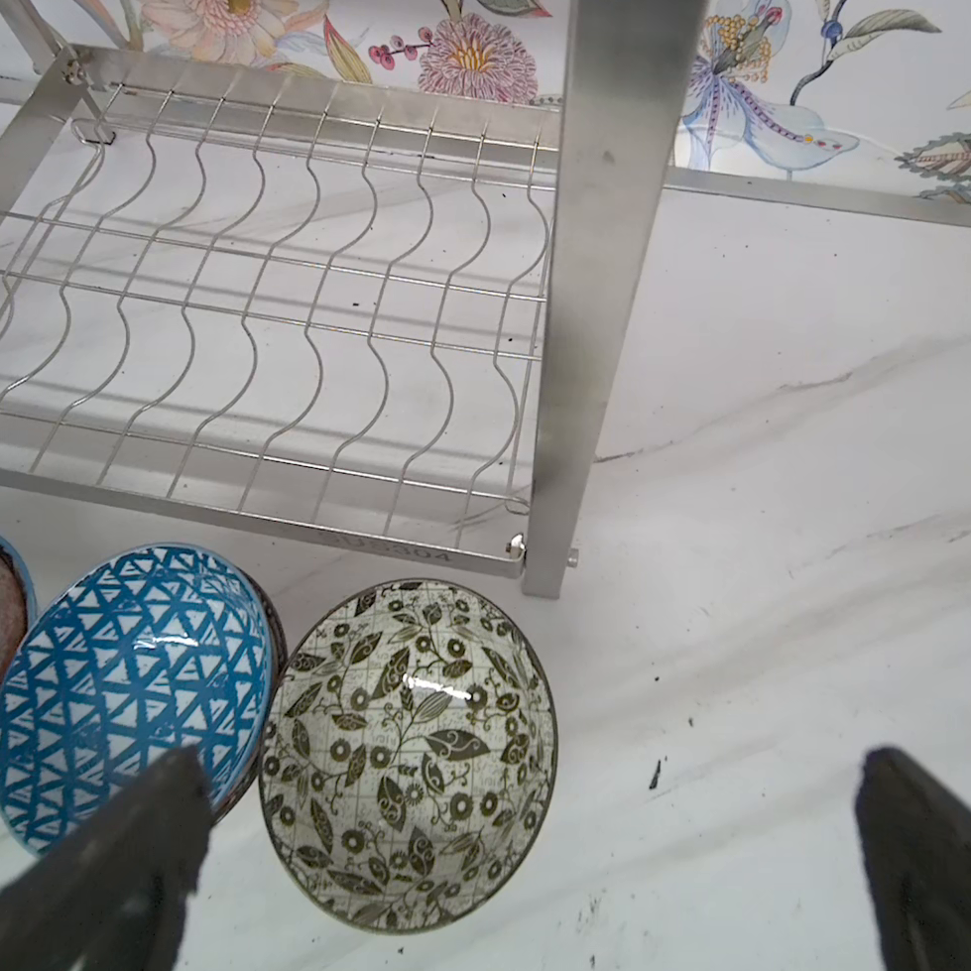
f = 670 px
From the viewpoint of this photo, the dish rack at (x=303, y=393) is 41 centimetres away.
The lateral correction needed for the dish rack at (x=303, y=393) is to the left.
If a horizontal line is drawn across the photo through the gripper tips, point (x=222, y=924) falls below it.
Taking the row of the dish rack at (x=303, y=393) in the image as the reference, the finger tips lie below it.
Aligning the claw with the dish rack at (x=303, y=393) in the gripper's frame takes 13 centimetres to the left and 9 centimetres down.
